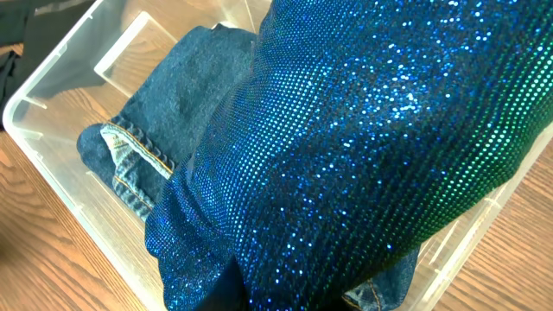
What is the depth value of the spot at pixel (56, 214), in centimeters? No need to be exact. Maybe 40 cm.
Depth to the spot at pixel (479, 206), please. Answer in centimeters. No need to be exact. It's roughly 16 cm from the lens.
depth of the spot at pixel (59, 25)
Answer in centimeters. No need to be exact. I'd say 44 cm.
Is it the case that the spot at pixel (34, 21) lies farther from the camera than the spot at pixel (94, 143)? yes
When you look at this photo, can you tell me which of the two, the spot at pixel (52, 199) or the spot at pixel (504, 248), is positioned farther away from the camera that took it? The spot at pixel (52, 199) is further away.
